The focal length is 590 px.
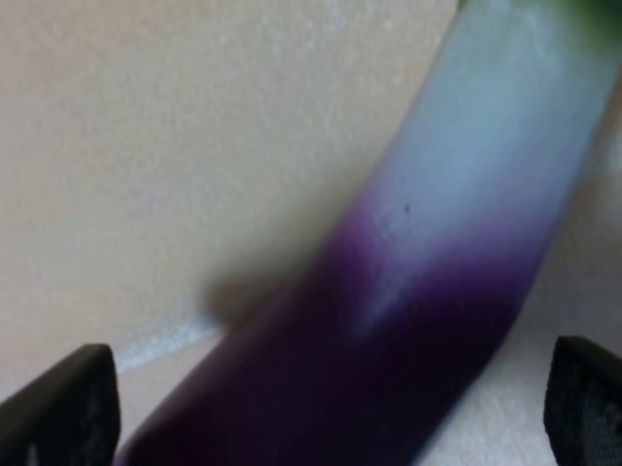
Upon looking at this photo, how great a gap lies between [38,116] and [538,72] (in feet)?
0.368

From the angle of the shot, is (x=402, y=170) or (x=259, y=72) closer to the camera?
(x=402, y=170)

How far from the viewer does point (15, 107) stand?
14.3 centimetres

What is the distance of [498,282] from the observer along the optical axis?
10.7 cm

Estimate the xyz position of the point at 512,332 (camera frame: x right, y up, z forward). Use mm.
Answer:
(48, -24, 143)

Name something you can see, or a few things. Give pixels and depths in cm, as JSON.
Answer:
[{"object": "eggplant", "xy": [428, 251], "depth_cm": 10.5}]

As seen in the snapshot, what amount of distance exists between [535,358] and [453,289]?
0.052m

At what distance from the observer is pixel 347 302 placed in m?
0.109

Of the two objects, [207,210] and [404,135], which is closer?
[404,135]

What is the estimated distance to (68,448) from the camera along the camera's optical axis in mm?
93

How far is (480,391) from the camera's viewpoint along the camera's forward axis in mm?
149

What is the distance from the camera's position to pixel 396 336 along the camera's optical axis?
0.108 meters

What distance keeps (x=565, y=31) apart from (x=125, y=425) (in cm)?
14.2

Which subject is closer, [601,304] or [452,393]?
[452,393]

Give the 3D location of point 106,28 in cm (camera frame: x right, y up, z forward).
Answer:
(-4.7, 4.7, 13.5)

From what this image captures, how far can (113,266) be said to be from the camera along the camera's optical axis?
0.152 meters

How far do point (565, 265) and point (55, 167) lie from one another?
123 millimetres

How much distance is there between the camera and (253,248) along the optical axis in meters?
0.145
